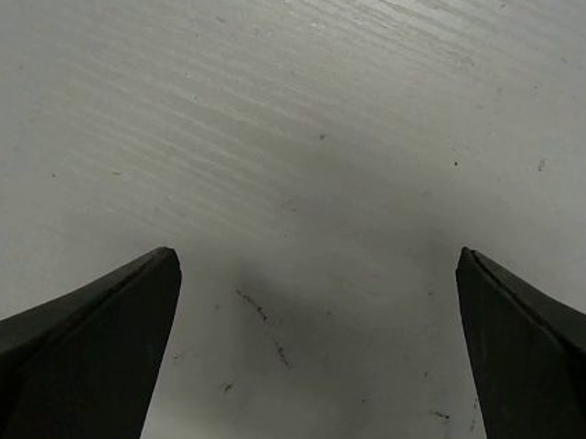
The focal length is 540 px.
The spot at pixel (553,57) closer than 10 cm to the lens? Nope.
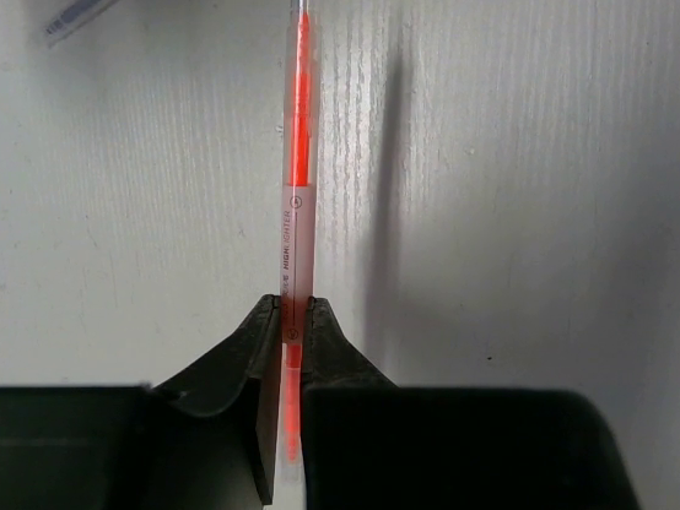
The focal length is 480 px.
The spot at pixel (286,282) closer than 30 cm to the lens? Yep.
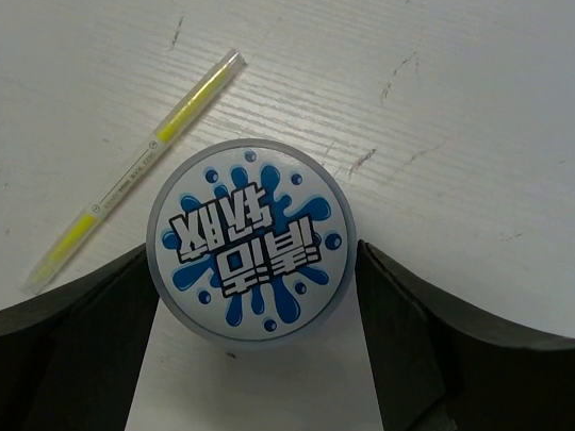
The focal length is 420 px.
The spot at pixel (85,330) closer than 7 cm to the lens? Nope.
